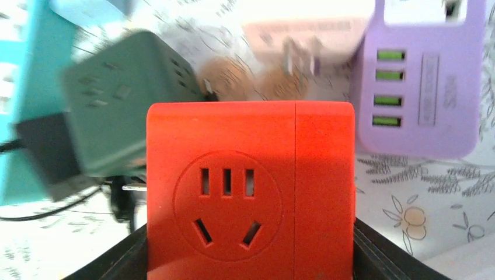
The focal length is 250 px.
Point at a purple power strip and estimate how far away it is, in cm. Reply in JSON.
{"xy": [417, 105], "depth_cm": 11.2}
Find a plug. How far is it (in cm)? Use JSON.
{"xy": [251, 196], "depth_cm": 6.9}
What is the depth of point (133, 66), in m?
0.114
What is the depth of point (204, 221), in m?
0.070
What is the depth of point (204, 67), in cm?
16.8
